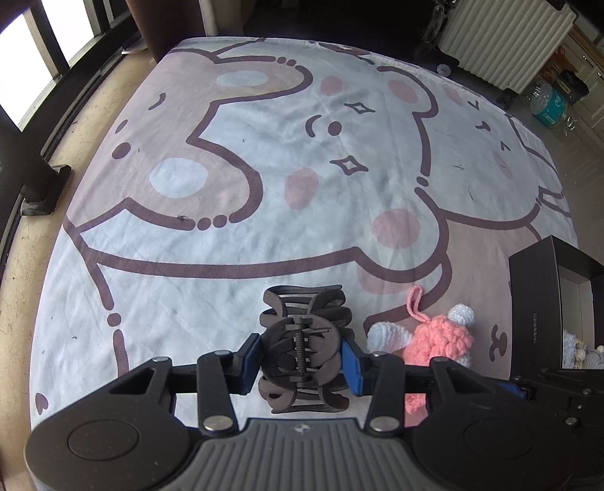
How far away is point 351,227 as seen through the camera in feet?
0.792

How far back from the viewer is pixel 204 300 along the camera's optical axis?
21.3cm

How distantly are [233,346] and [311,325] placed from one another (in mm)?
81

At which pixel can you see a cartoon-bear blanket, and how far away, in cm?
(264, 159), 25.3 cm

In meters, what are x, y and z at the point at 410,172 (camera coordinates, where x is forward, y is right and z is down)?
(0.269, 0.115, -0.110)

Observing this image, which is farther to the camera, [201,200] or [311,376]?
[201,200]

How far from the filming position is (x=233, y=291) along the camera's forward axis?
0.711 feet

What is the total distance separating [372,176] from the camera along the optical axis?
25.9 centimetres

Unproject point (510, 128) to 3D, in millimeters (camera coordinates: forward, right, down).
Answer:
(336, 361, -254)

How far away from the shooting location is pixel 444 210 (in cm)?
26.1

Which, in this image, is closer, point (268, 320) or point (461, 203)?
point (268, 320)

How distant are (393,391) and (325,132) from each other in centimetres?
27.0

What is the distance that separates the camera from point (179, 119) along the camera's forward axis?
0.263 m

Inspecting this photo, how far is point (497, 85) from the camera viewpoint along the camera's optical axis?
599 millimetres

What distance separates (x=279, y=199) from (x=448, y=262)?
16.9 centimetres

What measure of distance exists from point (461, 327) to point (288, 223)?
0.532 feet

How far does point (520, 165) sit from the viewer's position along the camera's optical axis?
315mm

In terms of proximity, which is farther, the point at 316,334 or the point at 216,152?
the point at 216,152
